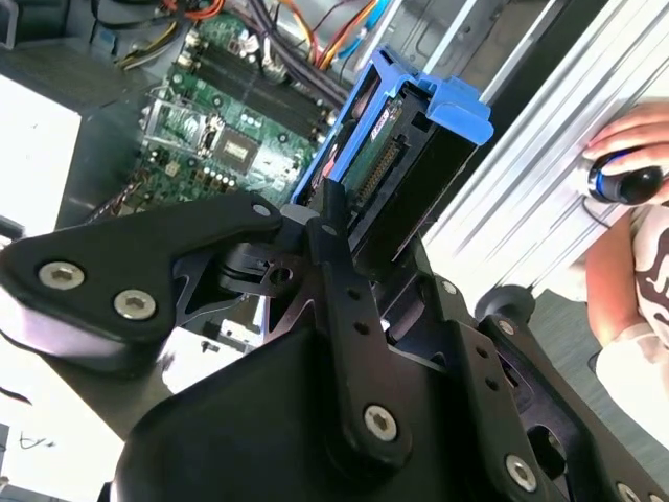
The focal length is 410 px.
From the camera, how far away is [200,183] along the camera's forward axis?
0.465m

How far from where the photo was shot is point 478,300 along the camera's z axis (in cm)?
56.1

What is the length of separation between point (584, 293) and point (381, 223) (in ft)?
2.565

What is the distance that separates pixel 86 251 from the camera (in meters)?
0.072

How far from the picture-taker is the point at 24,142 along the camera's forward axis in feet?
0.987

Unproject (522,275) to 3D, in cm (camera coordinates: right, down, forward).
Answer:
(24.7, 3.5, 53.9)

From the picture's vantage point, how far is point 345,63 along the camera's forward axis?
35.3cm

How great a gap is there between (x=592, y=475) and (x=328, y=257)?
2.74 inches

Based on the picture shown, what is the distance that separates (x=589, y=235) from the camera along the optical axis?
19.93 inches

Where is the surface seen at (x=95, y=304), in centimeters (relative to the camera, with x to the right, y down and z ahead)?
(-3.7, 0.9, 6.5)

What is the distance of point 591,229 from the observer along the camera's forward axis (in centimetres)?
50.2

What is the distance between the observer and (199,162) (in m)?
0.452

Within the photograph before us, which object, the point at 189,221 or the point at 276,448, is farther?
the point at 189,221

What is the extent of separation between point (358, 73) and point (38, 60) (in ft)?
0.830

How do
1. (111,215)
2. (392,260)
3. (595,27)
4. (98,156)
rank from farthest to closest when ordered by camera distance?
1. (111,215)
2. (595,27)
3. (98,156)
4. (392,260)

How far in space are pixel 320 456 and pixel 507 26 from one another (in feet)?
1.260

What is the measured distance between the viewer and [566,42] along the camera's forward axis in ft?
0.804

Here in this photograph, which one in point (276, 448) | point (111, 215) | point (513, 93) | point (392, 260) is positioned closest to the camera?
point (276, 448)

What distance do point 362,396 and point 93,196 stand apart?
404 millimetres

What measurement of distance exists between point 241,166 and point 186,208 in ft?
1.218

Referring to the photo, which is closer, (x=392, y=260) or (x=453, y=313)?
(x=453, y=313)

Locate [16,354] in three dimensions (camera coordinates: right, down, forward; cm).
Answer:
(-5.0, 1.7, 6.4)

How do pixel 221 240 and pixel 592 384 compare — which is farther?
pixel 592 384
